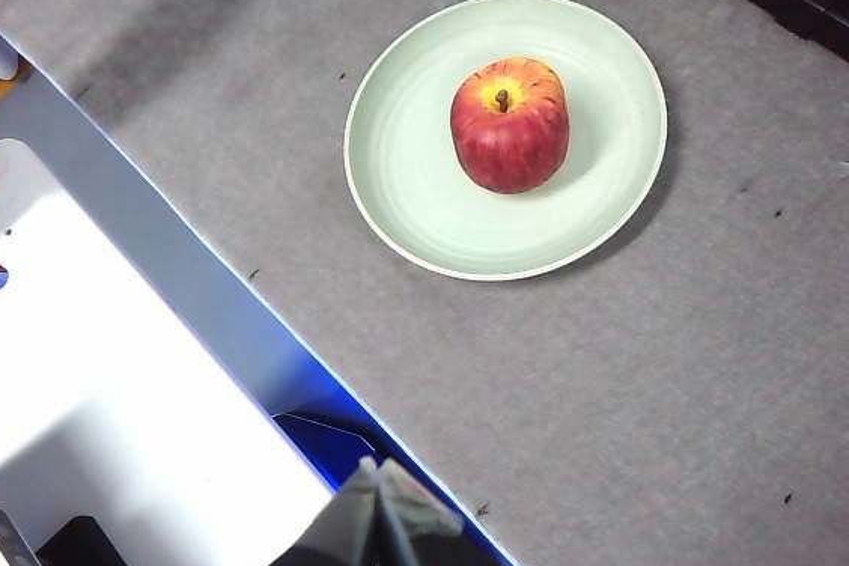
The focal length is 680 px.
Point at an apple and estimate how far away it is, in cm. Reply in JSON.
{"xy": [509, 109], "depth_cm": 38.0}
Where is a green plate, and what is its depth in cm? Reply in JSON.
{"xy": [459, 229], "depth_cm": 44.0}
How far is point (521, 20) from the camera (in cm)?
45.3
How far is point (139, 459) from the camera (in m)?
0.439
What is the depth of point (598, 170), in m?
0.429
